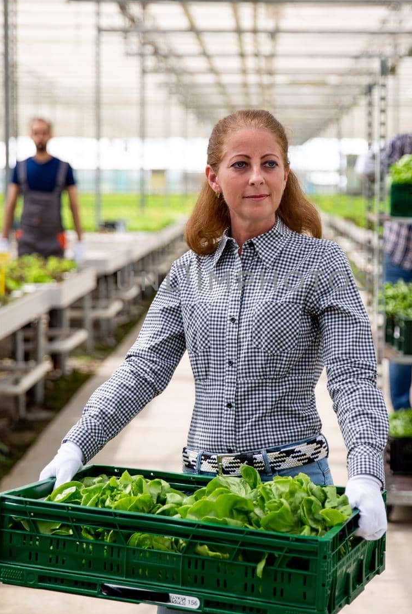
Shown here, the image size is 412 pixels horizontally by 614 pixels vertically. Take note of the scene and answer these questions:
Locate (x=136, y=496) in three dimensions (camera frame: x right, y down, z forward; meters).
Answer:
(-0.12, 0.32, 1.69)

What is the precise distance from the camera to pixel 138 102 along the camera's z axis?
90.1 ft

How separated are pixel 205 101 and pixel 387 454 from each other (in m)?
21.9

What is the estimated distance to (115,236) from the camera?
10.7m

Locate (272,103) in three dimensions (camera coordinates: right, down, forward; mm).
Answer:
(1649, -5000, 24085)

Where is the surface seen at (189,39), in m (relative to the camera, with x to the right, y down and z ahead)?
(-0.26, -4.18, 15.28)

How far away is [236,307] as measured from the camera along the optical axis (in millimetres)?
1933

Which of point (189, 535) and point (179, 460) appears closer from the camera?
point (189, 535)

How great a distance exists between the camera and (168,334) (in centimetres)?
205

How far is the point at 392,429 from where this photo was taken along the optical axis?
4.55 meters

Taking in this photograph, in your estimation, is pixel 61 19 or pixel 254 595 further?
pixel 61 19

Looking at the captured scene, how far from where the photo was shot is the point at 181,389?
23.9 ft

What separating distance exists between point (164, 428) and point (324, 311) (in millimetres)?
4298

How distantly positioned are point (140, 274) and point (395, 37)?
4270mm

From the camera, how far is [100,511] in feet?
5.36

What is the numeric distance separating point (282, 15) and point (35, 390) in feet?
23.9

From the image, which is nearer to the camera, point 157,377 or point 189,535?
point 189,535

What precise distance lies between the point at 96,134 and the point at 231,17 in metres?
3.28

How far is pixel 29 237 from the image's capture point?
24.4 ft

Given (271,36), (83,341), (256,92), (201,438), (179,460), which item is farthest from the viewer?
(256,92)

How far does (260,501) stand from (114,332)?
26.5 feet

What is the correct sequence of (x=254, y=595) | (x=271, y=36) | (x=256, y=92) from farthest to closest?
(x=256, y=92)
(x=271, y=36)
(x=254, y=595)

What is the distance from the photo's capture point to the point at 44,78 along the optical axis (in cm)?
2236
